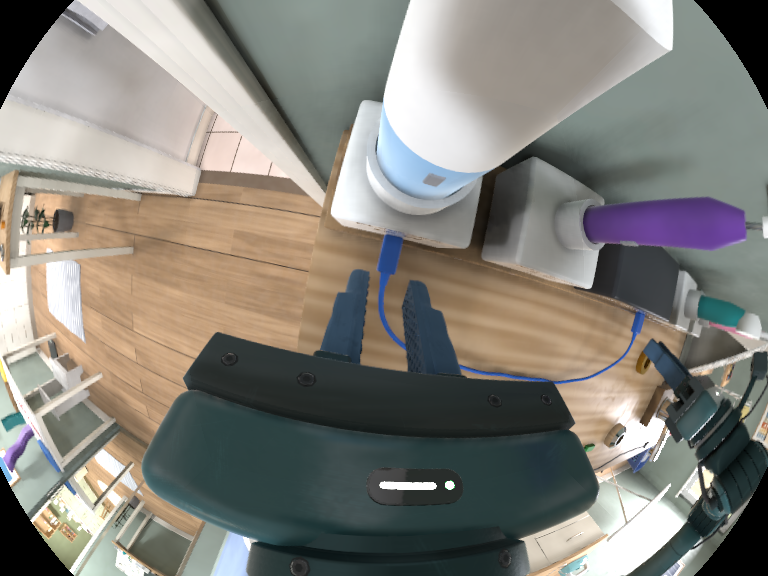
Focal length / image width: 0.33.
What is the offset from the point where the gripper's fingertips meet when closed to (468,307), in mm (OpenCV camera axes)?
(81, 18, 88)

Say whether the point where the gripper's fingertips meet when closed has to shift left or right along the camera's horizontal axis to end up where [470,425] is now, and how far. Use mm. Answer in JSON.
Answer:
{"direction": "right", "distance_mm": 20}

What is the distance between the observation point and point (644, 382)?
0.984 feet

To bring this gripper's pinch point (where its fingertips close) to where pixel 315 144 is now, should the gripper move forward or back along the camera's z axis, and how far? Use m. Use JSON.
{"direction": "forward", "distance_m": 0.109}

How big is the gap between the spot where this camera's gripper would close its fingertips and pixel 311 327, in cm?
11.2

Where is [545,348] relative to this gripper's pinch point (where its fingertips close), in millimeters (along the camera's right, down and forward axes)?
(191, 71, 104)

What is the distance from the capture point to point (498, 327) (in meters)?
0.25

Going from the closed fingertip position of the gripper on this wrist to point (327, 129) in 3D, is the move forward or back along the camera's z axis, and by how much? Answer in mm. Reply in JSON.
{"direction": "forward", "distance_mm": 63}

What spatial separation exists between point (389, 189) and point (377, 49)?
8.5 centimetres

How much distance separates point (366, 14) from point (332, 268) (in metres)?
0.20

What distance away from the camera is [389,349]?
0.792 feet

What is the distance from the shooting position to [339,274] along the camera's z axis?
0.744 ft

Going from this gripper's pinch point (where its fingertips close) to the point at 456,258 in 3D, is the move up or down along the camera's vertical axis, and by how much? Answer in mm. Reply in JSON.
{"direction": "up", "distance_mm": 27}

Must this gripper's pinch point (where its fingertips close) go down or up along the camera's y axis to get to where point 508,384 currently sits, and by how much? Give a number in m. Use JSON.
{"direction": "down", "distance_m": 0.029}

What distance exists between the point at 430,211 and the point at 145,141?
117.8cm

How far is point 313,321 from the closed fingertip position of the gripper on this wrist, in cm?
10.8

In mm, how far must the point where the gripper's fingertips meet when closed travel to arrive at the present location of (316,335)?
114

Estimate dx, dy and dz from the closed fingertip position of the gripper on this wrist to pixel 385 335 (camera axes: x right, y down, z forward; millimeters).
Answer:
(0, 44, 86)

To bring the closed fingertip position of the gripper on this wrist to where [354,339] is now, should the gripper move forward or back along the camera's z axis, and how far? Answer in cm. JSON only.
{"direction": "back", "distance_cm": 6.0}

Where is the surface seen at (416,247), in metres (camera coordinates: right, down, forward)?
(0.026, -0.033, 0.204)
